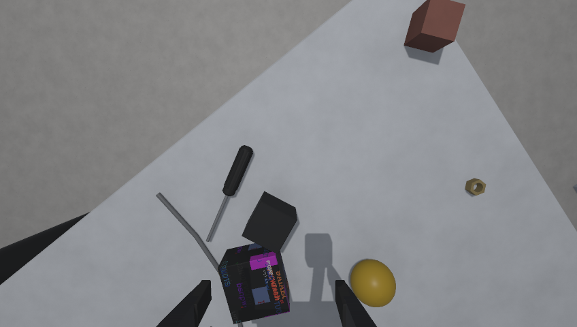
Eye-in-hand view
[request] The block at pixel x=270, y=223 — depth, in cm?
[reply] 28.0cm.
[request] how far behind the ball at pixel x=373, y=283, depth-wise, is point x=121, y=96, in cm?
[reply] 86.7cm.
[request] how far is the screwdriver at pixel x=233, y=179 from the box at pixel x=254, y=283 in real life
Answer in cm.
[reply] 12.9cm.
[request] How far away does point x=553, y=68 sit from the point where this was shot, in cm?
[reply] 116.3cm.
